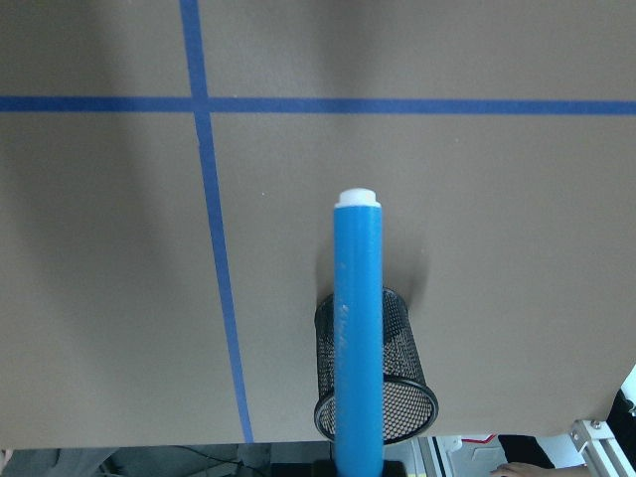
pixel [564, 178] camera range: 33 centimetres
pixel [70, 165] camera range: 31 centimetres
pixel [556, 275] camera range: 39 centimetres
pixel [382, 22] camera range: 26 centimetres
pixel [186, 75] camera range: 27 centimetres
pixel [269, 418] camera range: 50 centimetres
